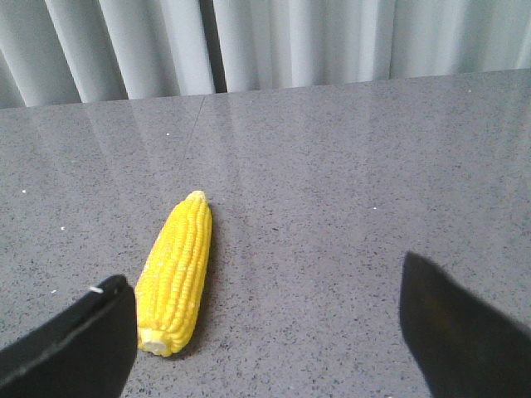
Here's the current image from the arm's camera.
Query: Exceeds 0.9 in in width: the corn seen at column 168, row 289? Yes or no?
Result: Yes.
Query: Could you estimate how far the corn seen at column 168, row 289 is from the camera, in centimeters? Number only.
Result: 30.3
